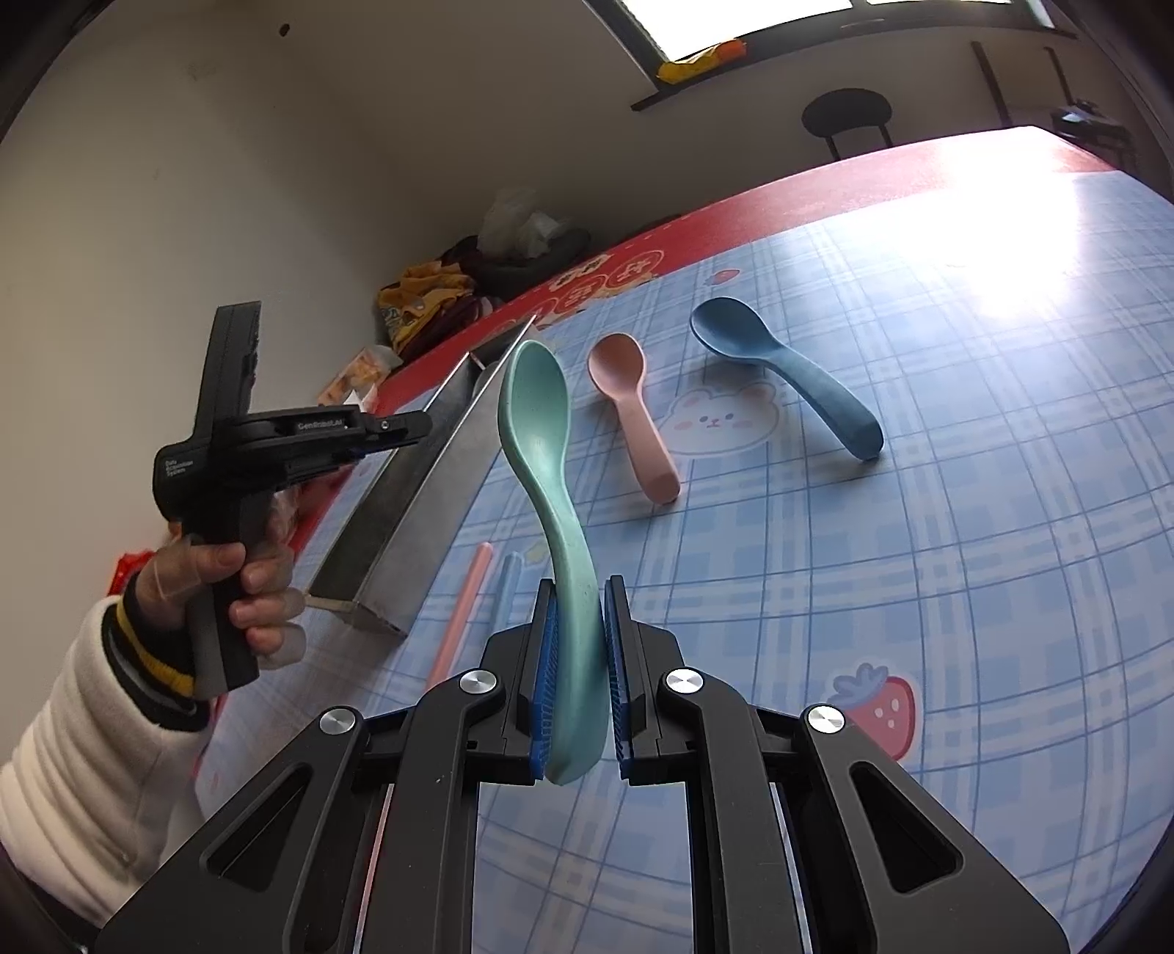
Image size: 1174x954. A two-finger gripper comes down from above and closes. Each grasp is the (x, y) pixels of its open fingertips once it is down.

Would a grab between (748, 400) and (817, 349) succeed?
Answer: Yes

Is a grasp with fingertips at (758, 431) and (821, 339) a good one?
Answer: Yes

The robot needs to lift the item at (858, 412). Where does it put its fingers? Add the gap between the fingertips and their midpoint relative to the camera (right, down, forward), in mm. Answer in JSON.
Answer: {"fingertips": [[746, 393], [809, 348]], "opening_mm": 41, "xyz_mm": [95, -56, 195]}

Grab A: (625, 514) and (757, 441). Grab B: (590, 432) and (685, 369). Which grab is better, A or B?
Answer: B

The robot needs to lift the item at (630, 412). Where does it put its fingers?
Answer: [[605, 429], [671, 391]]

